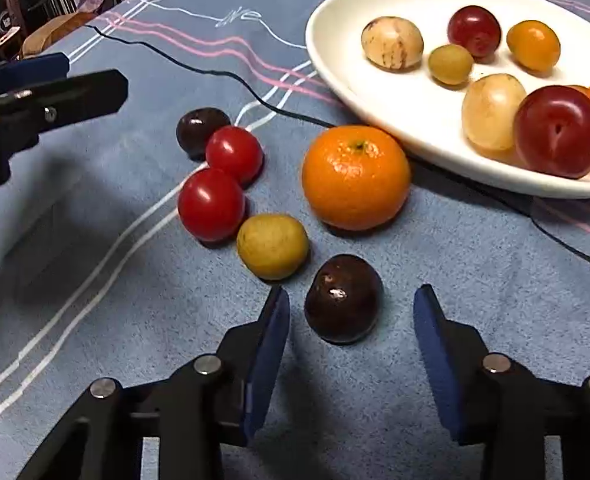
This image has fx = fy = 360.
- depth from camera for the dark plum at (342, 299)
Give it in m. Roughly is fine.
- about 0.12 m
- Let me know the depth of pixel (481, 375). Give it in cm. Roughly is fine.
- about 7 cm
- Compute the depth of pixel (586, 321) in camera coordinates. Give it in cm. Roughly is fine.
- about 11 cm
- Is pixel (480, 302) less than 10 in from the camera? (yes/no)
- yes
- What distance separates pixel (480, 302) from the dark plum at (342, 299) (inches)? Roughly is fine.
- about 2 in
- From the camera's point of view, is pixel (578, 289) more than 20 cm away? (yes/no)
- no
